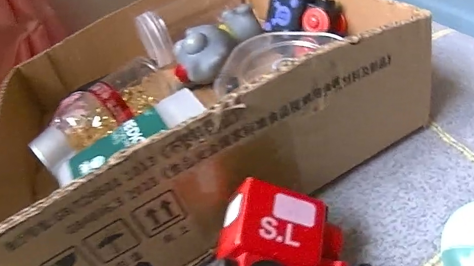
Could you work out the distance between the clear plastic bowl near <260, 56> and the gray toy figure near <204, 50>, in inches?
1.8
